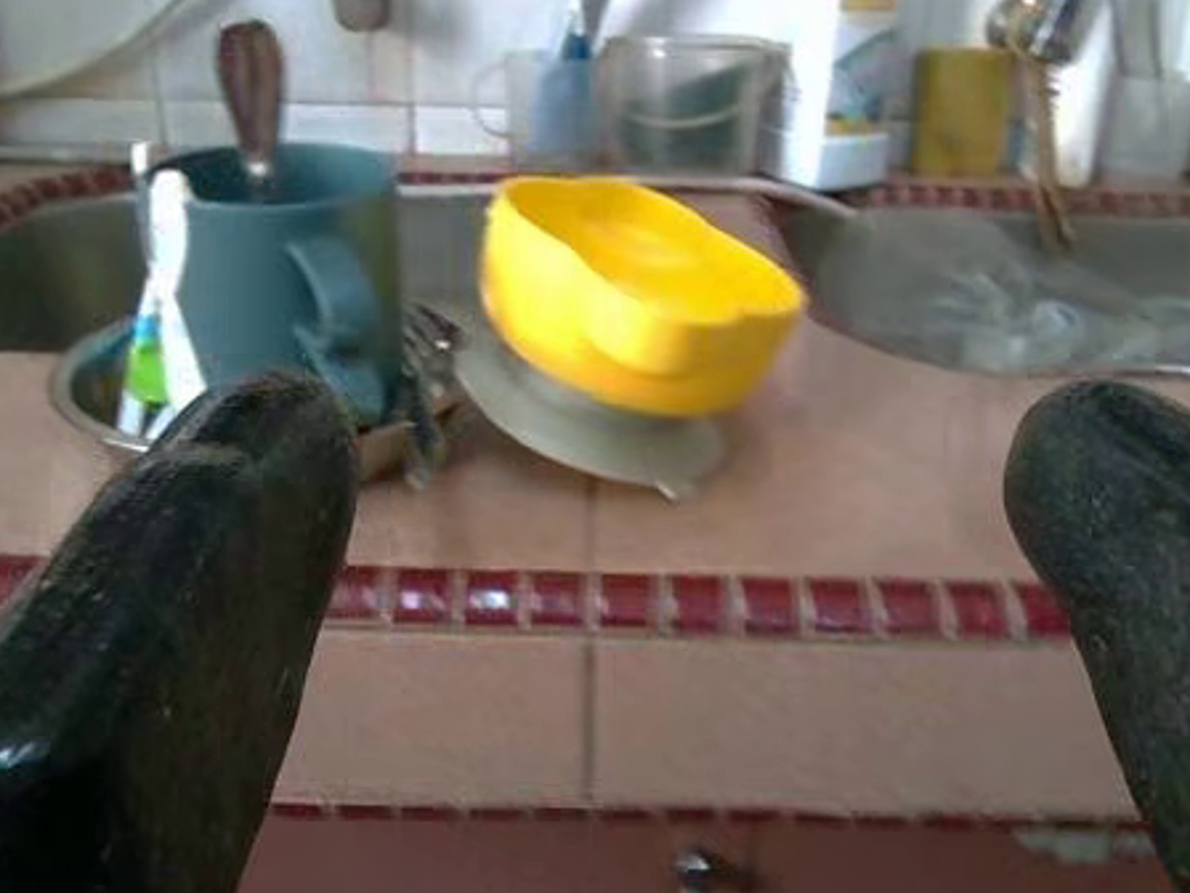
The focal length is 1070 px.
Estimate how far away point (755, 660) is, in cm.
29.6
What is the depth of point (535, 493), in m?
0.35
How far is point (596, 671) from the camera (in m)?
0.30
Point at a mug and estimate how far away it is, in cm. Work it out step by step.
Position in the image: (293, 275)
Endpoints: (180, 293), (397, 282)
Size in the image = √((397 − 180)² + (293 − 282)²) = 217 px
True size ≈ 6.4 cm
Distance = focal length × true size / size in the image = 1070 × 6.4 / 217 = 31.6 cm
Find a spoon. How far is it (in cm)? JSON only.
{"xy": [251, 59], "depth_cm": 26.3}
